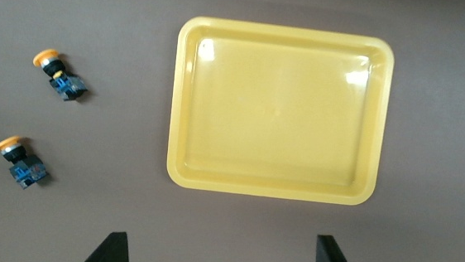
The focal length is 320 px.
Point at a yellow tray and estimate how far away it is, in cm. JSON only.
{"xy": [280, 122], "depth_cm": 52.6}
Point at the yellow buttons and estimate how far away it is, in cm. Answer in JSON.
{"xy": [21, 160], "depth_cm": 50.5}
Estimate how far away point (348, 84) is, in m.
0.523
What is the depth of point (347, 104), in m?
0.526
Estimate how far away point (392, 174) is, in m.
0.536
